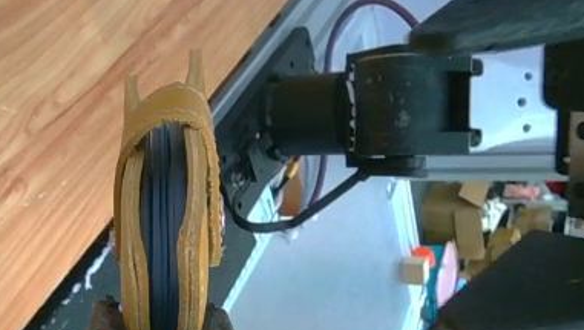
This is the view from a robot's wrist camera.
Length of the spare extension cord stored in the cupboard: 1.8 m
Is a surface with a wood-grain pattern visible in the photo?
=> Yes, a surface with a wood-grain pattern is visible.
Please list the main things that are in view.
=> Wood-grain surface, tan and black gripper part, black robotic arm, cables, cardboard boxes
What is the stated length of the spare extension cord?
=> 1.8 m
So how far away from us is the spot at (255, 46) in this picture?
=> 54.6 cm.
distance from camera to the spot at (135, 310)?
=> 10.3 cm.
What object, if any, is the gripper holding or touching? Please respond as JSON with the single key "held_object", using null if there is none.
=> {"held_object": null}
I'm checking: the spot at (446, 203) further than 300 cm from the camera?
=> Yes.
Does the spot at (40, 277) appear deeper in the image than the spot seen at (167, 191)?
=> Yes.
